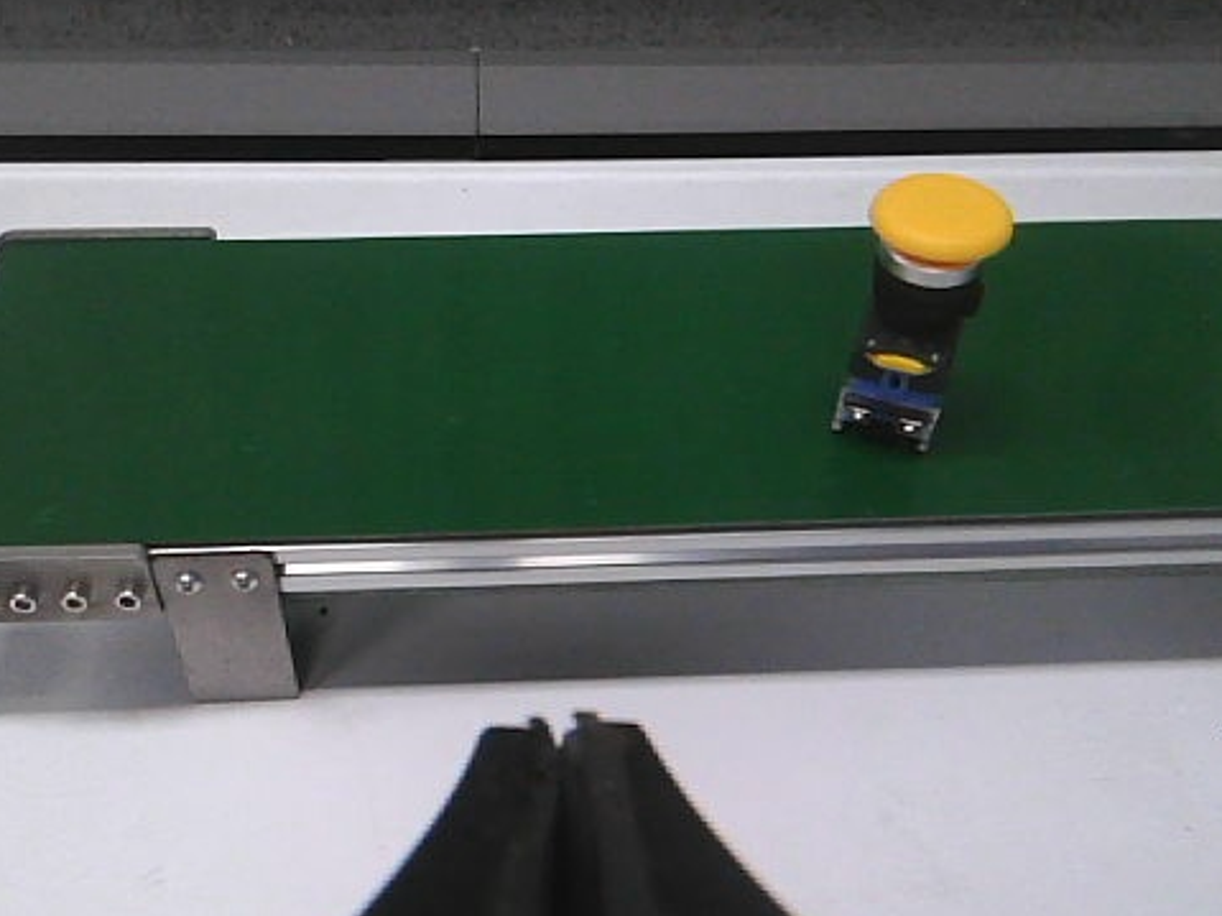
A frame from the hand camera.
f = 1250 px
Operator: Can you estimate how wide the yellow cap located at (932, 218) actually is?
[a] 0.8 cm
[b] 3.6 cm
[c] 1.4 cm
[d] 2.2 cm
Robot: b
